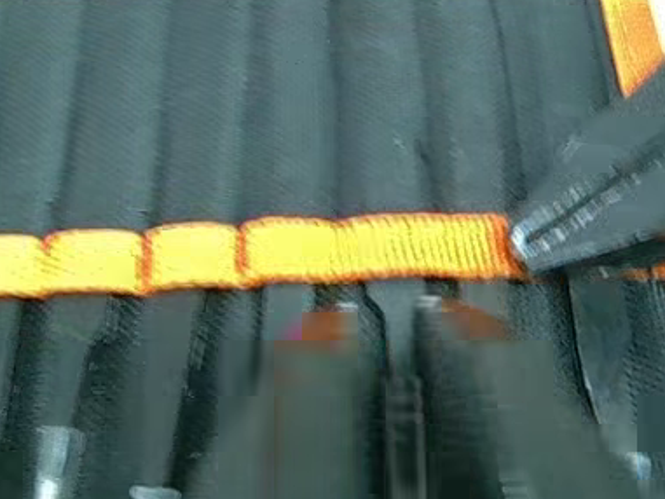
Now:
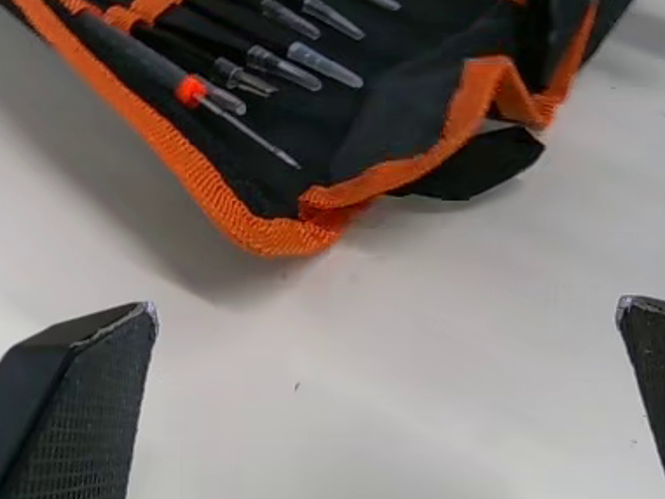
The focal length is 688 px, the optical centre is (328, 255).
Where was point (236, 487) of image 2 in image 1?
out of view
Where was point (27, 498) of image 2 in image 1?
on the gripper
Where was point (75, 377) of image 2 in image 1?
on the gripper
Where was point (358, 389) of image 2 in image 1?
out of view
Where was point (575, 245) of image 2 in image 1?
out of view
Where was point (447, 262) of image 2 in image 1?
out of view
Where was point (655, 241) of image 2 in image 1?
out of view
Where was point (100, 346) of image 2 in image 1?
on the gripper
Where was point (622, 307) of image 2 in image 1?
on the gripper
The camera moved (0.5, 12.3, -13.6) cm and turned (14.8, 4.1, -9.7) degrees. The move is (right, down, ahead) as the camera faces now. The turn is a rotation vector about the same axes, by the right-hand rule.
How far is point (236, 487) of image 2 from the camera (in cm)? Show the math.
Match in image 1: out of view, so can't triangulate
Depth by eye: about 13.7 cm
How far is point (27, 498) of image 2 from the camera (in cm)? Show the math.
Match in image 1: it moves with the camera, so can't triangulate
Depth by eye: about 6.1 cm
